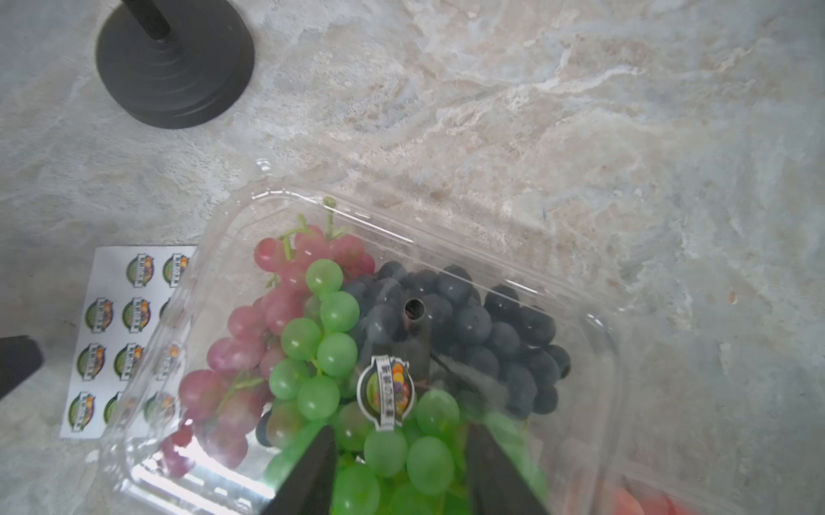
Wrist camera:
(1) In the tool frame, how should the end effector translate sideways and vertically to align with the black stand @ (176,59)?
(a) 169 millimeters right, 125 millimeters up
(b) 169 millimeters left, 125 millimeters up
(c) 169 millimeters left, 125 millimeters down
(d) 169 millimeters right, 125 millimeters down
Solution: (b)
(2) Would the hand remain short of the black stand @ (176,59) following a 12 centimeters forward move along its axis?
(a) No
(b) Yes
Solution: (b)
